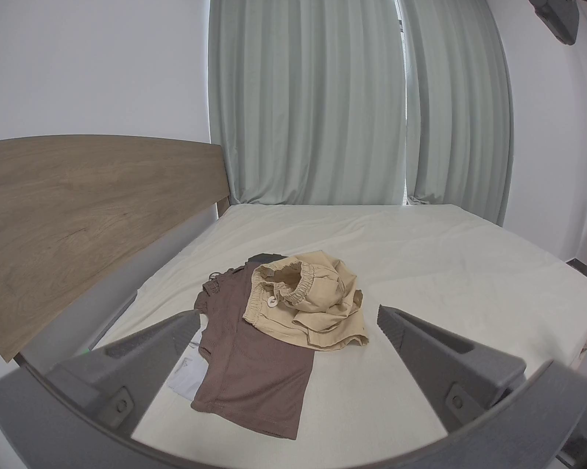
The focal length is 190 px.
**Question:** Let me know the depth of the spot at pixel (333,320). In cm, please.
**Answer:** about 38.0cm

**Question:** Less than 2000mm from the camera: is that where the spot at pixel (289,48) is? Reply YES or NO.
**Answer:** YES

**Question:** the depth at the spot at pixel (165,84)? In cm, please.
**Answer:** about 65.4cm

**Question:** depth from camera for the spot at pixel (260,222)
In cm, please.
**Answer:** about 107.2cm

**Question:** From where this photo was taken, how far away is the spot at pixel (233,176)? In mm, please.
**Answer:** about 1361mm

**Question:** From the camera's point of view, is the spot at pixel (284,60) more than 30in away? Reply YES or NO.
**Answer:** YES

